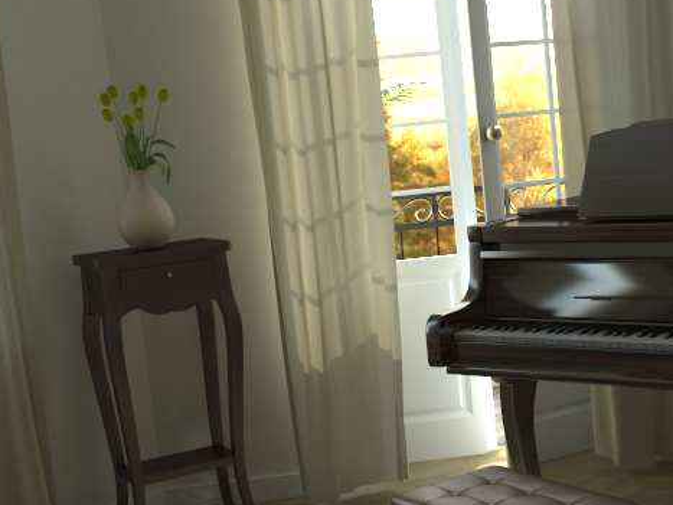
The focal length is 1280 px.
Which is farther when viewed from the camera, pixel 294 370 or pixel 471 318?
pixel 294 370

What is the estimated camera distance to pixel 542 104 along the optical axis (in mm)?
5344

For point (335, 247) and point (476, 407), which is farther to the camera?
point (476, 407)

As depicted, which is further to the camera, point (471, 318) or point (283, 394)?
point (283, 394)

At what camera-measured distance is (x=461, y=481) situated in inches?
131

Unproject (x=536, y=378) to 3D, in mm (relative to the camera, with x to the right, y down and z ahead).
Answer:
(583, 367, 3680)

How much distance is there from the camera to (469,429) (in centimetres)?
563

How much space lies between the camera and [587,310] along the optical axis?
12.3ft

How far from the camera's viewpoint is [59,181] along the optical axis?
4.98 m

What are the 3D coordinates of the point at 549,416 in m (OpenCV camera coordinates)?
(0.92, 0.70, 5.42)

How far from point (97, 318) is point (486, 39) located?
189 centimetres

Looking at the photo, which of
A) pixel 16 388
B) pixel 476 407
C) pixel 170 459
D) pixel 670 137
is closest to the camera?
pixel 670 137

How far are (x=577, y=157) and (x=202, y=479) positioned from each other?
79.6 inches

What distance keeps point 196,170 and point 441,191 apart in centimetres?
107

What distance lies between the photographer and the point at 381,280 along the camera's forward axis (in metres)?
5.10

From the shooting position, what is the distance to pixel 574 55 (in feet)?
16.1

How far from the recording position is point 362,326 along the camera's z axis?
5.17 metres

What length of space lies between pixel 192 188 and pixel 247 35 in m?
0.66

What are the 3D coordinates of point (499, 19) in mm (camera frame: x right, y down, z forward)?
(668, -952, 5231)

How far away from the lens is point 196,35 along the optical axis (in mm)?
5140

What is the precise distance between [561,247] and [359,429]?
1.63 m

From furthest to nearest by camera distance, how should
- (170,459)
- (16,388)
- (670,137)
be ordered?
(170,459), (16,388), (670,137)

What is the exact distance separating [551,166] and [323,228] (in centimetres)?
105
